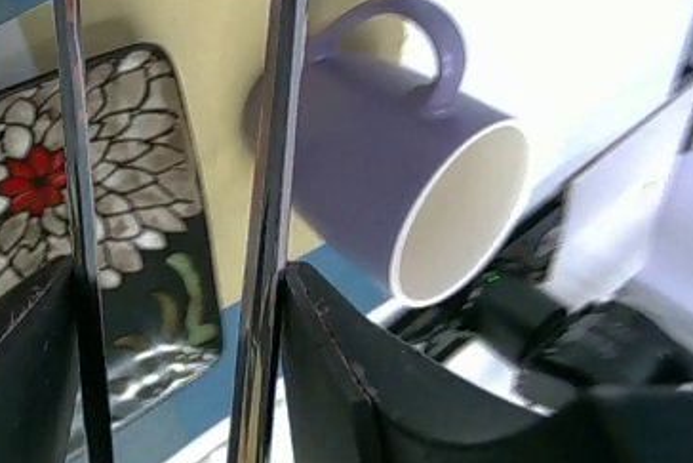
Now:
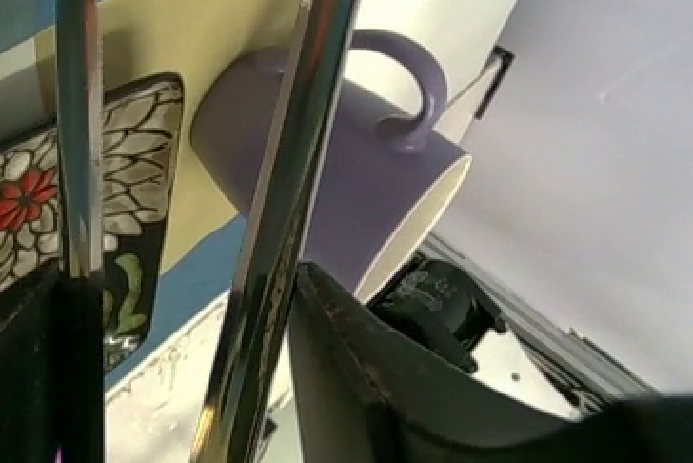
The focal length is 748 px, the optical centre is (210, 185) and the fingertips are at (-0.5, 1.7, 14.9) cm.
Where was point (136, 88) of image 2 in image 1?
[117, 58]
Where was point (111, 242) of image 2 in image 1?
[157, 240]
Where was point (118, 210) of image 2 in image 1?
[153, 203]
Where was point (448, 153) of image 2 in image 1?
[482, 117]
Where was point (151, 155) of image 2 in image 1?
[165, 138]
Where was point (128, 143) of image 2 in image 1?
[138, 126]
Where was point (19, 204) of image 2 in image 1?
[34, 186]
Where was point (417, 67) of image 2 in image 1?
[430, 24]
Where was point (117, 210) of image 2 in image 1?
[151, 203]
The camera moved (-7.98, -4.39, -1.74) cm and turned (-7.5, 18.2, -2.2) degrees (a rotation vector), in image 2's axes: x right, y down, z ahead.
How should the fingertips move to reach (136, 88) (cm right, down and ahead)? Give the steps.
Match in image 1: (117, 58)
Lens distortion: small
Corrected for the turn = (117, 58) rotated by (7.5, -18.2, 2.2) degrees = (-144, -73)
Shift in x = -144 − 136 = -280 px
Pixels from centre = -144 − 210 = -354 px
Depth = (focal length × move right − pixels from centre × move ahead) / shift = (748 × (-7.98) − (-354) × (-1.74)) / (-280) = (-5969.04 − 615.96) / (-280) = -6585 / (-280) = 23.5 cm
Right of the camera = (x − centre x) × depth / focal length = (136 − 210) × 23.5 / 748 = -2.3 cm
Down from the camera = (y − centre y) × depth / focal length = (88 − 185) × 23.5 / 748 = -3.0 cm
From the fingertips = (right, down, depth) − fingertips = (-2.3, -3.0, 23.5) − (-0.5, 1.7, 14.9) = (-1.8, -4.7, 8.6) cm
Between the fingers? no
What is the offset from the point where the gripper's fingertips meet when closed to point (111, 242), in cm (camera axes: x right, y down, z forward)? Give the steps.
Match in image 1: (157, 240)
Lens distortion: small
Corrected for the turn = (157, 240) rotated by (7.5, -18.2, 2.2) degrees = (-97, 134)
Shift in x = -97 − 111 = -208 px
Pixels from centre = -97 − 210 = -307 px
Depth = (focal length × move right − pixels from centre × move ahead) / shift = (748 × (-7.98) − (-307) × (-1.74)) / (-208) = (-5969.04 − 534.18) / (-208) = -6503.22 / (-208) = 31.3 cm
Right of the camera = (x − centre x) × depth / focal length = (111 − 210) × 31.3 / 748 = -4.1 cm
Down from the camera = (y − centre y) × depth / focal length = (242 − 185) × 31.3 / 748 = 2.4 cm
From the fingertips = (right, down, depth) − fingertips = (-4.1, 2.4, 31.3) − (-0.5, 1.7, 14.9) = (-3.6, 0.7, 16.4) cm
Between the fingers? no
